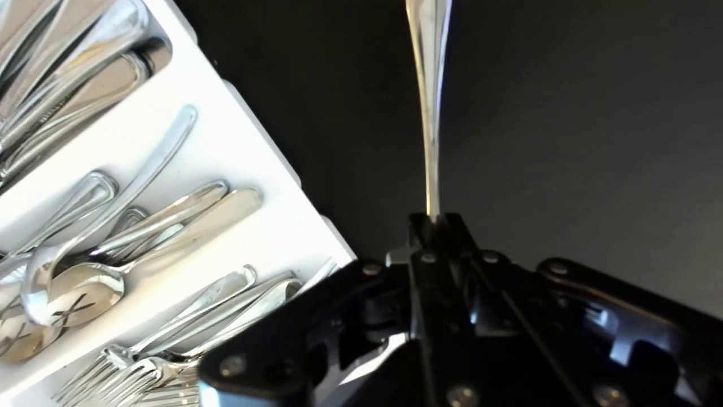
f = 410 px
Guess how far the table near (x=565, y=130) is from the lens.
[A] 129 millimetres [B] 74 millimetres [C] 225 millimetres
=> C
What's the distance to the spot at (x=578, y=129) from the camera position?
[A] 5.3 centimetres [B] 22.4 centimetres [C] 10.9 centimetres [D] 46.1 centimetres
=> B
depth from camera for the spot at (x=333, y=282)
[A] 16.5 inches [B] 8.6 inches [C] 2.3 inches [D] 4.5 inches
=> D
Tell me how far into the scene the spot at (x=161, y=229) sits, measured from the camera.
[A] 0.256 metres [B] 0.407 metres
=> A
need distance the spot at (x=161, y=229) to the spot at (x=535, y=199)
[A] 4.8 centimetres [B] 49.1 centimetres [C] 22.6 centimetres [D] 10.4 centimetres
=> C
